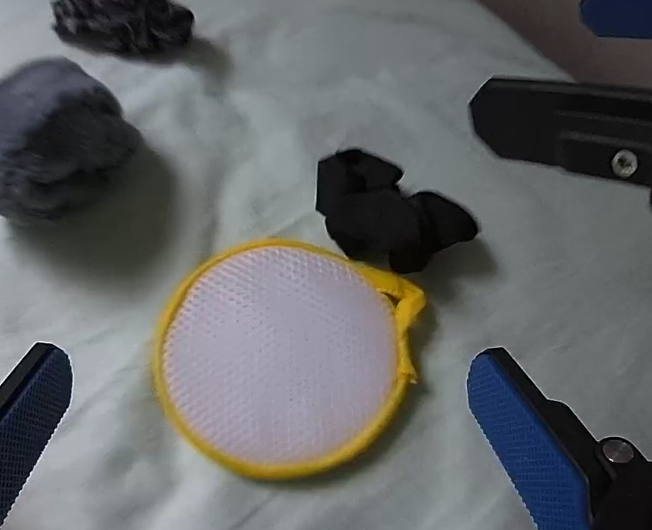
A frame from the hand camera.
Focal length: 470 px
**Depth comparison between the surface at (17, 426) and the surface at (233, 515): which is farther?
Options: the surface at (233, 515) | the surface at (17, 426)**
the surface at (233, 515)

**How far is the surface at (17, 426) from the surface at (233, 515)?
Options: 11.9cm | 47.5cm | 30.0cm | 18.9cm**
11.9cm

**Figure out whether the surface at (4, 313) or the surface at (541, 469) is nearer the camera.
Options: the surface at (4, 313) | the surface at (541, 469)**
the surface at (541, 469)

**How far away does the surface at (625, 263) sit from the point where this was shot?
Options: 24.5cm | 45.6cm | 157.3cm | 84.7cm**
24.5cm

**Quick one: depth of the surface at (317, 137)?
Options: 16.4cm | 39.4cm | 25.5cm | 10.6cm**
25.5cm

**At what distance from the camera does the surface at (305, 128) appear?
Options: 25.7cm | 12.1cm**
25.7cm

